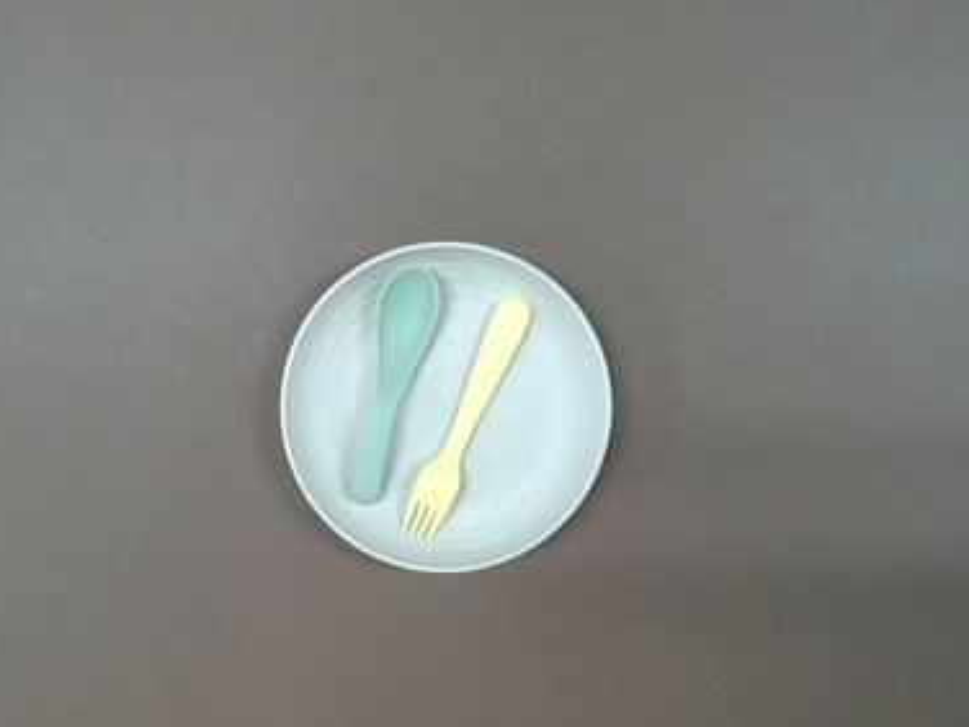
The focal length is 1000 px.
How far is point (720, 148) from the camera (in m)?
0.595
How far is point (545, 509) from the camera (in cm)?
62.4
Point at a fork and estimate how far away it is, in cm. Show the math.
Position in the image: (465, 416)
Edge pixels: (416, 538), (517, 295)
Apparent size = sqrt((517 - 416)^2 + (538 - 295)^2) = 263 px
Real size: about 16.2 cm
Depth = focal length * real size / apparent size = 1000 * 16.2 / 263 = 61.6 cm
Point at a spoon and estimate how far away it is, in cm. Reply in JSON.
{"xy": [393, 375], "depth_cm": 61.4}
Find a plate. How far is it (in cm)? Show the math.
Position in the image: (565, 426)
Edge pixels: (279, 408), (612, 408)
Apparent size = 612 - 279 = 333 px
Real size: about 20.3 cm
Depth = focal length * real size / apparent size = 1000 * 20.3 / 333 = 61.0 cm
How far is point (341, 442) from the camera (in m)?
0.628
